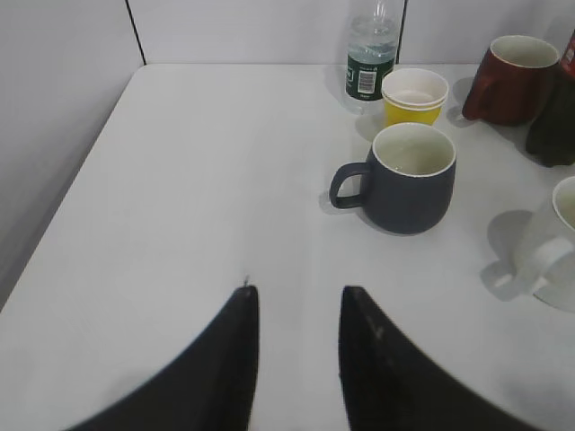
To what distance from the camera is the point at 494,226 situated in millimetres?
447

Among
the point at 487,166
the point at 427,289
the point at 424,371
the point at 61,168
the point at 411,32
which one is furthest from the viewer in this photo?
the point at 411,32

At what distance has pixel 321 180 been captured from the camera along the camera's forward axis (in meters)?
0.50

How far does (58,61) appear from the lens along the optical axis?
1.724 ft

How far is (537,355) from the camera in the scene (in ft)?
1.16

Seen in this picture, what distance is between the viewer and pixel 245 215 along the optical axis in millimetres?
466

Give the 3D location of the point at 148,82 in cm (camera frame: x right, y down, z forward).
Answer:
(-20.5, -17.5, 65.6)

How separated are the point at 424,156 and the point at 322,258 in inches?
5.77

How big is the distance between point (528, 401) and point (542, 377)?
0.080 feet

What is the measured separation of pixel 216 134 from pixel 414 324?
335 mm

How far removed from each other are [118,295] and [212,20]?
0.43 metres

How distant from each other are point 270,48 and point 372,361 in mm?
645

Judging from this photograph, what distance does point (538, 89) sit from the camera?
0.52 metres

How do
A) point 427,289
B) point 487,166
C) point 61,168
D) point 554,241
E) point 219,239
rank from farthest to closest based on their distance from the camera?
1. point 61,168
2. point 487,166
3. point 219,239
4. point 427,289
5. point 554,241

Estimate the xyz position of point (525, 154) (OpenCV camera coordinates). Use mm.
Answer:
(278, -54, 523)

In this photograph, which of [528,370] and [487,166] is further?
[487,166]

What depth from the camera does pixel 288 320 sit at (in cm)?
38.0

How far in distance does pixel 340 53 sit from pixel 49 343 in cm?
53.4

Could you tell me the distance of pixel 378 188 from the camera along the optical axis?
0.41 meters

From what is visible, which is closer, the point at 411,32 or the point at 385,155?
the point at 385,155

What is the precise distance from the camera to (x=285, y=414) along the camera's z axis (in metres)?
0.33

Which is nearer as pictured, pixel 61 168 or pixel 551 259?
pixel 551 259

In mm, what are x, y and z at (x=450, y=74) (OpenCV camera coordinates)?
(240, -187, 656)
